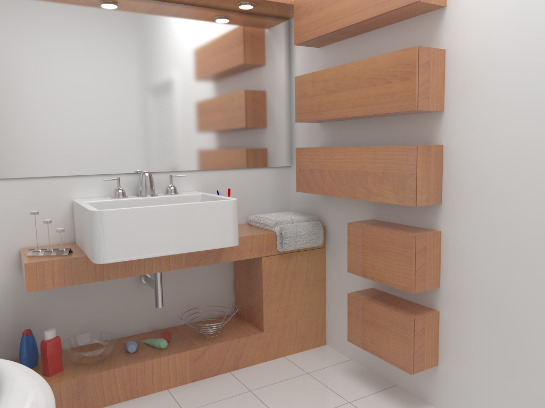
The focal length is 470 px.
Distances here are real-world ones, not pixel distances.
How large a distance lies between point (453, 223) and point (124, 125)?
1.64 meters

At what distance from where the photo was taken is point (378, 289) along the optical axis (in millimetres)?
2347

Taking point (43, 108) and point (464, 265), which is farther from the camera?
point (43, 108)

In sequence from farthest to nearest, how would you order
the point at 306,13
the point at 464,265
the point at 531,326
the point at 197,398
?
the point at 306,13, the point at 197,398, the point at 464,265, the point at 531,326

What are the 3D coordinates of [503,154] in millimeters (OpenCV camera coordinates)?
(841, -181, 1716)

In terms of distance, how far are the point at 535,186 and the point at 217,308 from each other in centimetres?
183

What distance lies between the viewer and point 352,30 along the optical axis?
7.34 ft

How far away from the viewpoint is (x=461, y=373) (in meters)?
1.95

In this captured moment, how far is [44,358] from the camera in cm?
208

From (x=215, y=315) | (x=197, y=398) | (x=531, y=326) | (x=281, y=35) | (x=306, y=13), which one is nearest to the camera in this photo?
(x=531, y=326)

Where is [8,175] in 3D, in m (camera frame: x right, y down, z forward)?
(-1.22, -0.13, 2.17)

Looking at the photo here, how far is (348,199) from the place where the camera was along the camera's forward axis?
2.49 meters

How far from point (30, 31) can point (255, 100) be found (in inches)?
47.2

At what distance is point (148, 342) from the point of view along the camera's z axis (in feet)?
7.89

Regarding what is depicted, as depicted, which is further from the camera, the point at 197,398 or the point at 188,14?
the point at 188,14

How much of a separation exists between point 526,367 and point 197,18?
2242mm

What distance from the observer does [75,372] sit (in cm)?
212

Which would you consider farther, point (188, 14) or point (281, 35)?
point (281, 35)

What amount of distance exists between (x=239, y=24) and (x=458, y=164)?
4.92 ft

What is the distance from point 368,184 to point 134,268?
1129 millimetres

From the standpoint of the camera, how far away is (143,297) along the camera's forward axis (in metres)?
2.56

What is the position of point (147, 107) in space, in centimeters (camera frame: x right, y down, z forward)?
(-65, -50, 247)

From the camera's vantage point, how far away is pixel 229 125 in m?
2.71
